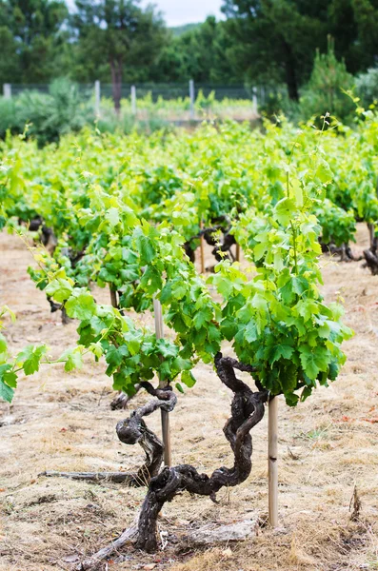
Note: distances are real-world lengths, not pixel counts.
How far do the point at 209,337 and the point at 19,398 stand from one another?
314 centimetres

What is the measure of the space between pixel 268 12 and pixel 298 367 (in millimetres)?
28788

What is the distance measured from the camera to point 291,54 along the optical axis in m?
31.4

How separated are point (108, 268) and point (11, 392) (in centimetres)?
196

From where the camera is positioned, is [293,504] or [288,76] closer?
[293,504]

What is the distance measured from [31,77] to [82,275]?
3613cm

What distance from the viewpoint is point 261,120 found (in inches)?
1236

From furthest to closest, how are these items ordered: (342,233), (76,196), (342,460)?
(342,233)
(76,196)
(342,460)

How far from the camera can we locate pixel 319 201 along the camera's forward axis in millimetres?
3910

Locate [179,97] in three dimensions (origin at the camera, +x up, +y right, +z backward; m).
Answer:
(7.96, -0.40, -34.75)

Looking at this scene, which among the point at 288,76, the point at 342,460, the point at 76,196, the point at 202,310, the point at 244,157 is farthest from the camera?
the point at 288,76

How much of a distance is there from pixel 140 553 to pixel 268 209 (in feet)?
9.91

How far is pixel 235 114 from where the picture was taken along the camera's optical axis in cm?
3384

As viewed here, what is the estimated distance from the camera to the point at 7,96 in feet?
108

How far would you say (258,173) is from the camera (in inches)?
364

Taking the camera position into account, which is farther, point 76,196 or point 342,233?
point 342,233

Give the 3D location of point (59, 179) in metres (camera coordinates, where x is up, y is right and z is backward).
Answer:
(1.30, -1.58, -10.04)

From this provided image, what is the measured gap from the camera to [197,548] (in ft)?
12.9

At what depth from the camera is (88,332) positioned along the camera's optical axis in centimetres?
382

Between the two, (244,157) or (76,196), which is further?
(244,157)

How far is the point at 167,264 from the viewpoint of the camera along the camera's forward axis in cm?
396

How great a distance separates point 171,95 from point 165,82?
12.5 m

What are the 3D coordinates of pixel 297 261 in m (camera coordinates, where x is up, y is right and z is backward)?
(0.11, 0.49, -3.67)
